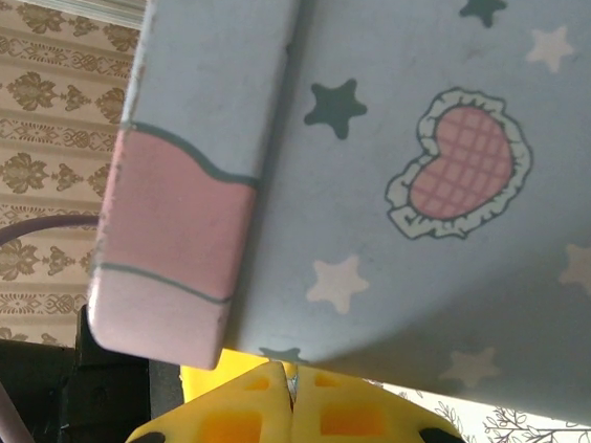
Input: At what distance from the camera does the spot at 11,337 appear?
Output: It's 62.5 centimeters away.
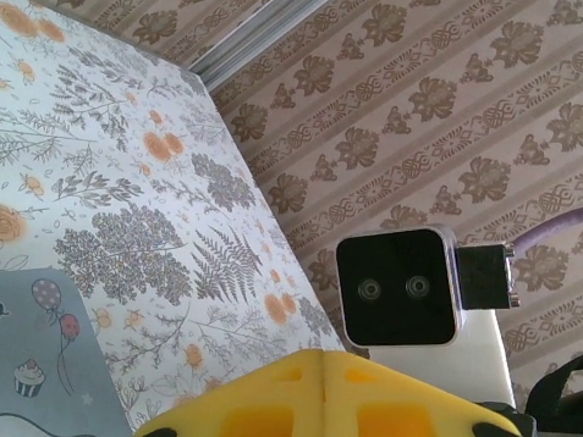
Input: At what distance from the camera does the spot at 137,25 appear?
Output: It's 66.3 centimeters away.
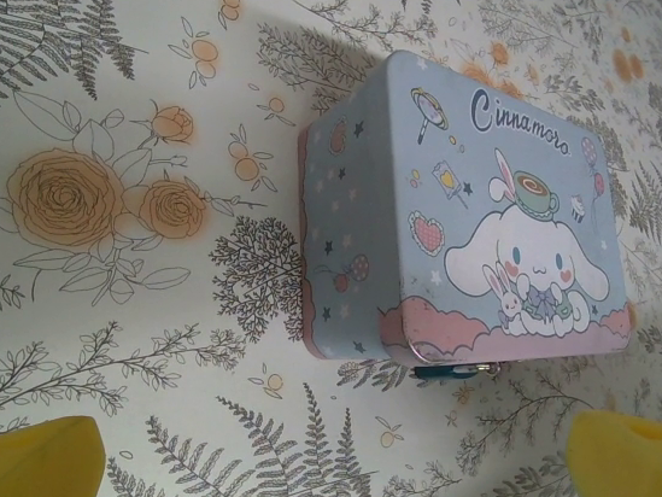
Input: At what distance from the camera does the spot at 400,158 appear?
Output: It's 18.3 centimeters away.
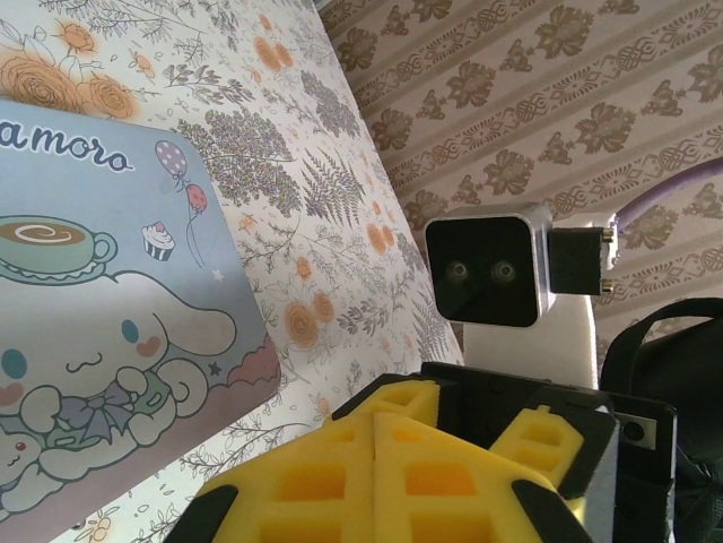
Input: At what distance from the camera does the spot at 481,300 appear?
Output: It's 16.1 centimeters away.
